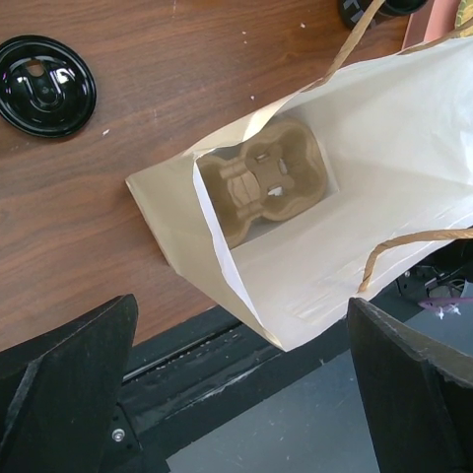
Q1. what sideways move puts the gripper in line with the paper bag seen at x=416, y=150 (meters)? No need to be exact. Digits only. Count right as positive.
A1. 0.14

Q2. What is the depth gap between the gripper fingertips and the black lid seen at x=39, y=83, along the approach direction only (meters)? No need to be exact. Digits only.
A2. 0.27

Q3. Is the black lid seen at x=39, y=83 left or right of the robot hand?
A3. left

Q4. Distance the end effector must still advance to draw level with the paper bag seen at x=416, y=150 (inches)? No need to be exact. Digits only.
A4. 7

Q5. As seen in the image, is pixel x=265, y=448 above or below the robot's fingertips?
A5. below

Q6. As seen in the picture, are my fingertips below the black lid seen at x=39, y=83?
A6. yes

